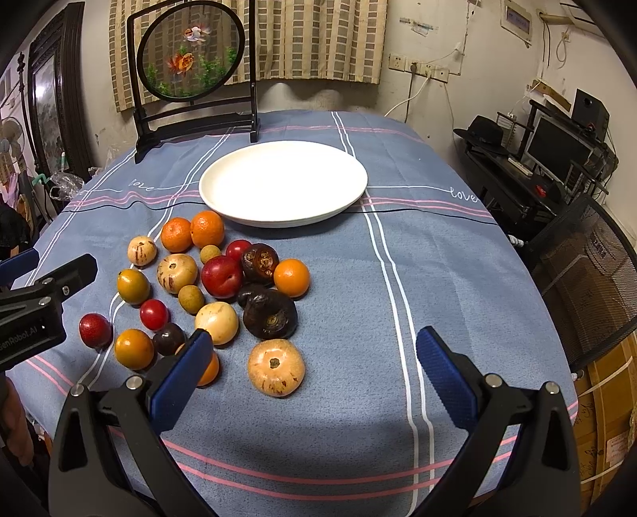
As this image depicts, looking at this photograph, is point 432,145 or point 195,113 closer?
point 195,113

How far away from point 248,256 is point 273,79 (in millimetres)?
1154

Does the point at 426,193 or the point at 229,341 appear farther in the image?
the point at 426,193

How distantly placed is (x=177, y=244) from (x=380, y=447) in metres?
0.295

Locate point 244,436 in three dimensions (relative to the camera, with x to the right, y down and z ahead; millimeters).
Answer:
(-53, 133, 143)

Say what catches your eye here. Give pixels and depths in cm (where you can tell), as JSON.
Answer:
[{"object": "round white ceramic plate", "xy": [223, 199], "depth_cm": 33.9}, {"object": "bench", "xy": [458, 255], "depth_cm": 27.7}, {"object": "tan speckled melon", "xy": [276, 368], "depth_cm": 16.4}, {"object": "black-framed round goldfish screen", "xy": [191, 52]}]

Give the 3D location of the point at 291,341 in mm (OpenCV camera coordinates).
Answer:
(-21, 71, 205)

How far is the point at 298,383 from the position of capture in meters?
0.165

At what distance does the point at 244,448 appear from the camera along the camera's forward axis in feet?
0.448

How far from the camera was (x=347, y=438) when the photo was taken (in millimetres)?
146

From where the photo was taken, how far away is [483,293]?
236 mm

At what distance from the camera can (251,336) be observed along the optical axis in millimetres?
208

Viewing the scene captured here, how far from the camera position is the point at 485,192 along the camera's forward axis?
4.021 feet

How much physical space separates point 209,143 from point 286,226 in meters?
0.428

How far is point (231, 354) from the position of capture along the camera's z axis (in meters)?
0.192

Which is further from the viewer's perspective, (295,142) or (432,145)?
(432,145)

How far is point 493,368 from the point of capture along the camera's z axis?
175 mm

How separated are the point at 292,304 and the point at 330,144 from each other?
0.405 metres
